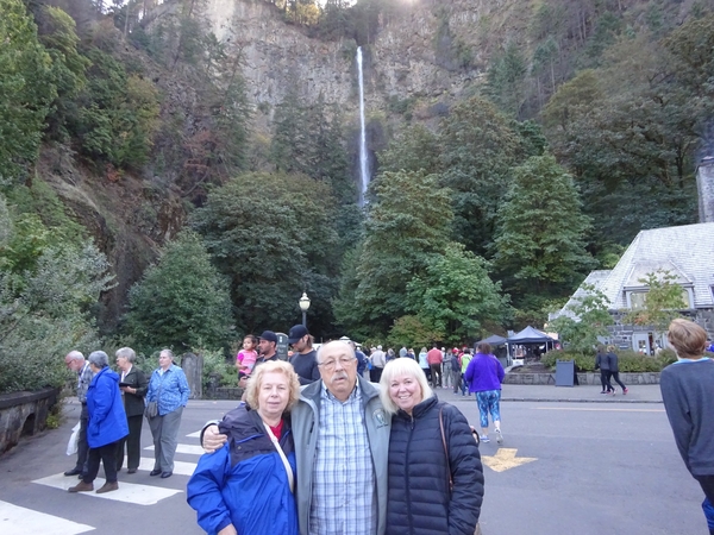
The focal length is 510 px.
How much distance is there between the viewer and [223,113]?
42.8 metres

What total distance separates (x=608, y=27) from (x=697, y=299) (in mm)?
40329

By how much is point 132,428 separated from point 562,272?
33.2 metres

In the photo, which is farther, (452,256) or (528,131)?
(528,131)

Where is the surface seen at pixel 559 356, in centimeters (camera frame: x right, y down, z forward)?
(813, 355, 2038)

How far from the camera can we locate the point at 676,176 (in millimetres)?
39219

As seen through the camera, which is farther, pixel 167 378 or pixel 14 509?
pixel 167 378

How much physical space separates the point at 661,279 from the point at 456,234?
52.0ft

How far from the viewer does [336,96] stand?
76.1 meters

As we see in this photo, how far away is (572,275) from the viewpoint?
115 ft

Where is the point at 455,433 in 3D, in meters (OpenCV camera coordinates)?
(0.51, 0.86, 2.65)

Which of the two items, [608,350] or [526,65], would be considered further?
[526,65]

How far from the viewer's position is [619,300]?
26.2 metres

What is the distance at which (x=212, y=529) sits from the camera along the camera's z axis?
2.46 metres

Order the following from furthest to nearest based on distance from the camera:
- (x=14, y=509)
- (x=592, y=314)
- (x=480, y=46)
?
(x=480, y=46)
(x=592, y=314)
(x=14, y=509)

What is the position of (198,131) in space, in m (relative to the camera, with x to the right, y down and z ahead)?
(-12.84, -11.01, 41.09)

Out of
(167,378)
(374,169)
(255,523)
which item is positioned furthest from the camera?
(374,169)

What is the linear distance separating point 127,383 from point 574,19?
228ft

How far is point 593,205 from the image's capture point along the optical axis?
134ft

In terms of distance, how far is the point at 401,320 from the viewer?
98.0 ft

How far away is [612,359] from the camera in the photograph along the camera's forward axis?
49.1 ft

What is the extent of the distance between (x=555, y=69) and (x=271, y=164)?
33.7 meters

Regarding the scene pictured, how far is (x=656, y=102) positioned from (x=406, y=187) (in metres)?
21.7
